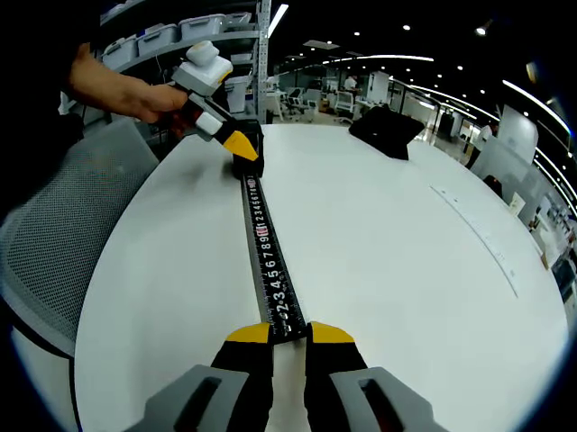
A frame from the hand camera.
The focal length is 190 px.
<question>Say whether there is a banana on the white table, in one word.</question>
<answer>No</answer>
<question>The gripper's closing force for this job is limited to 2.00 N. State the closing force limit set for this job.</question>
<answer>2.00 N</answer>
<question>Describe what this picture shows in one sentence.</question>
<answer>Two yellow-tipped grippers, one of them held by a hand, stretch a black tape measure with white markings across a white table in a large indoor workspace.</answer>
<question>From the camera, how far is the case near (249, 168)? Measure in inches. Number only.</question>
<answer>10.6</answer>
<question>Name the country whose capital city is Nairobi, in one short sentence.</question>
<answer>Nairobi is the capital of Kenya.</answer>
